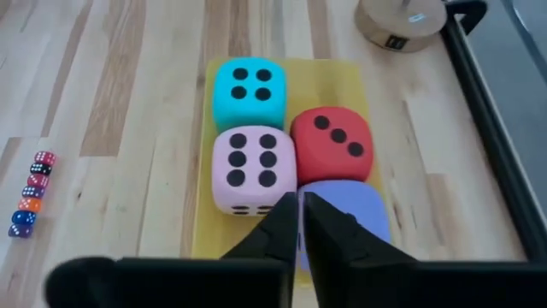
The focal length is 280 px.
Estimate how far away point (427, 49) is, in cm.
45.6
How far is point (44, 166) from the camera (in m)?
0.319
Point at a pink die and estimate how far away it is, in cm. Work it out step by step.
Location: (253, 149)
Edges: (212, 170), (295, 170)
Size in the image = 295 − 212 = 83 px
Physical size ≈ 7.8 cm
Depth = focal length × physical size / size in the image = 280 × 7.8 / 83 = 26.3 cm
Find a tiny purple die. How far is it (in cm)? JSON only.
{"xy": [32, 192], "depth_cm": 30.5}
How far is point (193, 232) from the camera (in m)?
0.312
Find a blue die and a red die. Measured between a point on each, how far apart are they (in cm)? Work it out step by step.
Blue die: at (249, 90), depth ≈ 29.6 cm
Red die: at (331, 136), depth ≈ 28.1 cm
Offset across the image ≈ 9.7 cm
Depth offset = 29.6 − 28.1 = 1.5 cm
Distance = √(offset across the image² + depth offset²) = √(9.7² + 1.5²) = 9.8 cm
